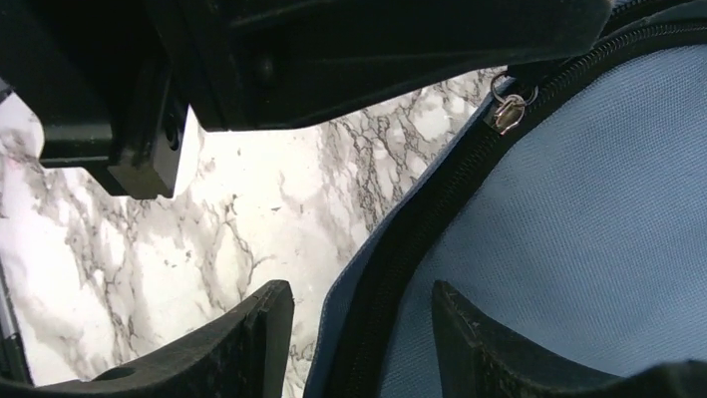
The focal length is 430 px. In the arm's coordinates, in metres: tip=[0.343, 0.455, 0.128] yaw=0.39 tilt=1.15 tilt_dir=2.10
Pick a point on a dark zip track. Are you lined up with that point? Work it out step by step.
Dark zip track: pixel (400, 252)
Where the gripper would land if it went straight down: (360, 290)
Gap right in the picture ≈ 0.015 m
Gap up in the picture ≈ 0.012 m
Picture right, in the arm's axes = (cos(yaw), sin(yaw)) = (cos(0.39), sin(0.39)) = (0.925, 0.380)
Picture up, in the arm's axes = (-sin(yaw), cos(yaw)) = (-0.380, 0.925)
Move = gap right × picture right + gap up × picture up = 0.015 × (0.925, 0.380) + 0.012 × (-0.380, 0.925) = (0.009, 0.017) m
Target = tip + move = (0.343, 0.455) + (0.009, 0.017) = (0.352, 0.472) m
Length of the move = √(0.009² + 0.017²) = 0.019 m
Lined up (within 0.02 m)? 0.019 < 0.02, so yes
